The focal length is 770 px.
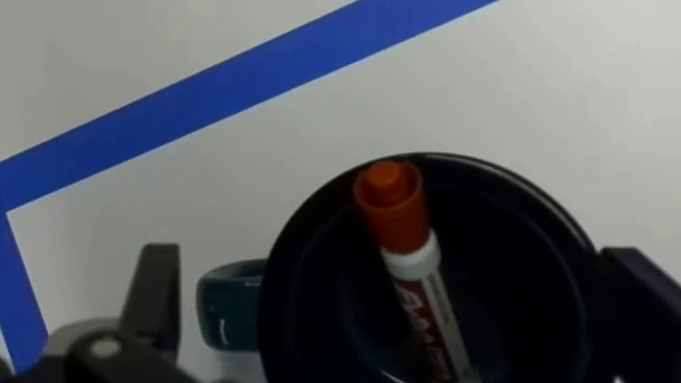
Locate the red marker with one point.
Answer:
[423, 278]

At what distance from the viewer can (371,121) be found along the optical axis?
32.0 centimetres

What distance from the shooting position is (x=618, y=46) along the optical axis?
0.307 meters

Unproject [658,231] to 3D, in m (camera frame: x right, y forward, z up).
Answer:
(0.116, 0.305, -0.015)

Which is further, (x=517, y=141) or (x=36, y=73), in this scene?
(x=36, y=73)

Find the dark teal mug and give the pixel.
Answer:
[522,311]

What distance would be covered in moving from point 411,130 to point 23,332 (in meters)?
0.199

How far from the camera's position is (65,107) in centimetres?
34.0

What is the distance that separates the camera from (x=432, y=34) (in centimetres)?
31.7

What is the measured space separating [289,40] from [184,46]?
47 mm

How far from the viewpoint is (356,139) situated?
0.321 meters

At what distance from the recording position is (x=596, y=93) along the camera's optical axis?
0.308m

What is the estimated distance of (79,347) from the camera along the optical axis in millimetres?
110

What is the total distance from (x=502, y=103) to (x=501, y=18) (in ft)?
0.110

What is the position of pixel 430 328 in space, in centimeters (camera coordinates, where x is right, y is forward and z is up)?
(2.8, 25.4, -4.4)

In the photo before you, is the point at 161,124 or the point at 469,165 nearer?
the point at 469,165

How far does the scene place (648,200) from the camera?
30.5 cm

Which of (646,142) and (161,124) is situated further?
(161,124)

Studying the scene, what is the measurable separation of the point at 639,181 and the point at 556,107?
0.040 meters
